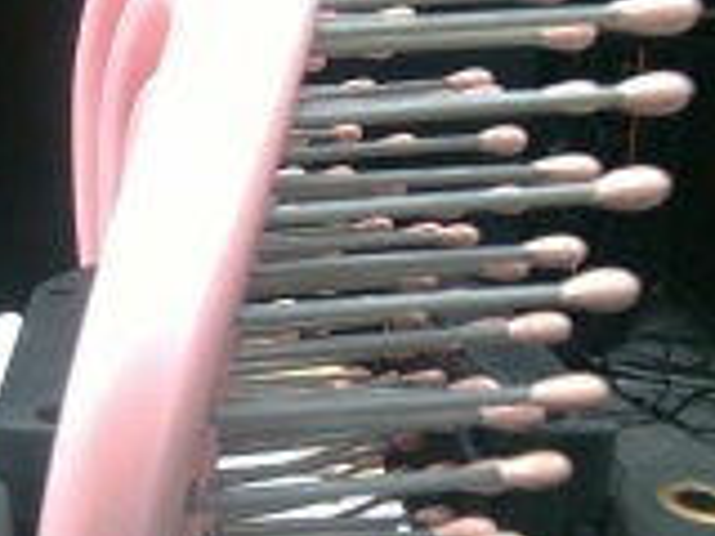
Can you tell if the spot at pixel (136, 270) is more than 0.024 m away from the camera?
Yes
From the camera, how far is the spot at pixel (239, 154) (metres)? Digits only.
0.060
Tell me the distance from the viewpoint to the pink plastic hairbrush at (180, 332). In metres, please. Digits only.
0.058
